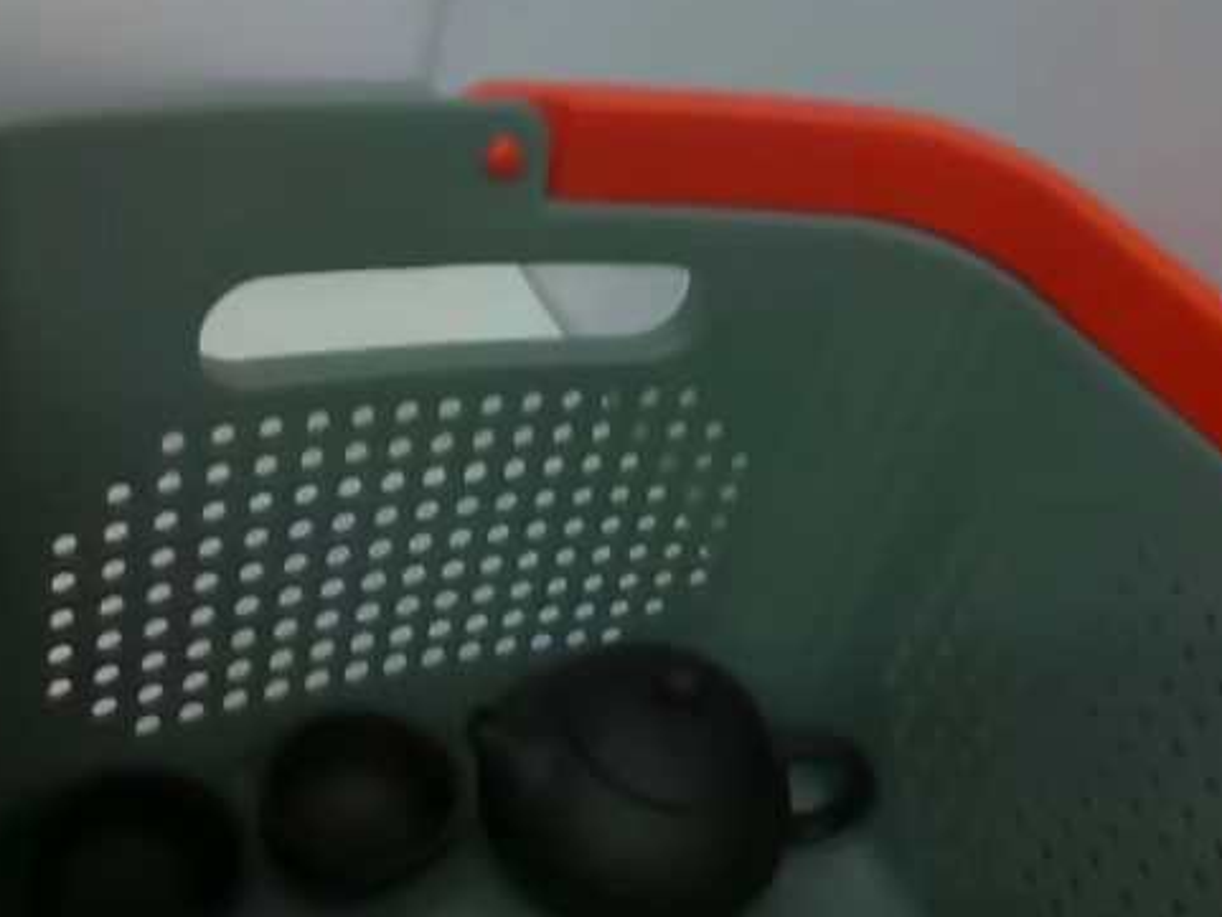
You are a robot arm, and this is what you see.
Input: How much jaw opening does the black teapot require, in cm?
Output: Roughly 7.2 cm.
